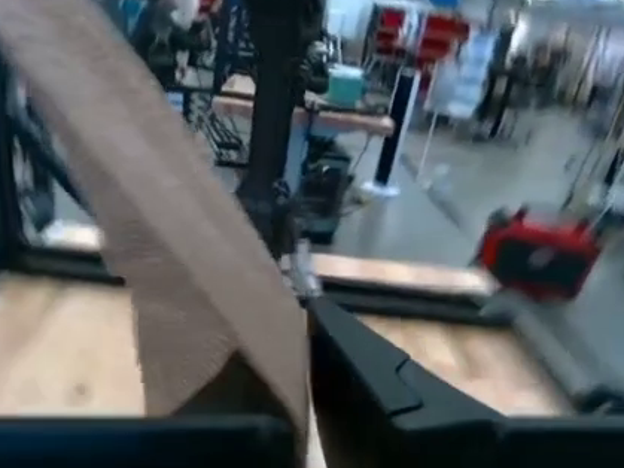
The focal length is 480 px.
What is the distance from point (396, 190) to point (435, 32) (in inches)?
48.21

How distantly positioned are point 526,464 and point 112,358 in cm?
55.4

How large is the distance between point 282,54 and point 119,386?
1.299ft

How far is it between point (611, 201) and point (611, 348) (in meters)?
1.926

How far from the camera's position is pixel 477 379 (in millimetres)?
609

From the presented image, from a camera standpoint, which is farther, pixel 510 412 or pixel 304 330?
pixel 510 412

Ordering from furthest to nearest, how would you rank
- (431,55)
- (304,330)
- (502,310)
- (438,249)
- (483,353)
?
(431,55), (438,249), (502,310), (483,353), (304,330)

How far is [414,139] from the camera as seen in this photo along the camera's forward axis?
16.343 feet

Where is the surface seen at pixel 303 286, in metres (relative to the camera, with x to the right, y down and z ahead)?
(-0.015, 0.076, 0.691)

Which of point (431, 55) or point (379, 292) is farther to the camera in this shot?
point (431, 55)

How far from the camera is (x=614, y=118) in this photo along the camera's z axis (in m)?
3.688

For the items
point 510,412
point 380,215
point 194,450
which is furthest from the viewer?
point 380,215

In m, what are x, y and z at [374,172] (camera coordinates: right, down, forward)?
(0.466, -0.474, 3.799)

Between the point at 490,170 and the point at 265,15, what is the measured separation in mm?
4663

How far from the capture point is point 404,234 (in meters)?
3.039

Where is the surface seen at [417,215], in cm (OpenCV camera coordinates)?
(71.1, -12.6, 341.4)

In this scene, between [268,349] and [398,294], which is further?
[398,294]

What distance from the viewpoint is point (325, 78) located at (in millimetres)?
2093

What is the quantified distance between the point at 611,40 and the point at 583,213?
1.394 m

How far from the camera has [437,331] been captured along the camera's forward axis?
69.3 cm

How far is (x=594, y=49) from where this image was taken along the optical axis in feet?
13.389

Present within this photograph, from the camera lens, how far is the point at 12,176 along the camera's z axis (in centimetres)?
59.4

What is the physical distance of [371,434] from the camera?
6.7cm
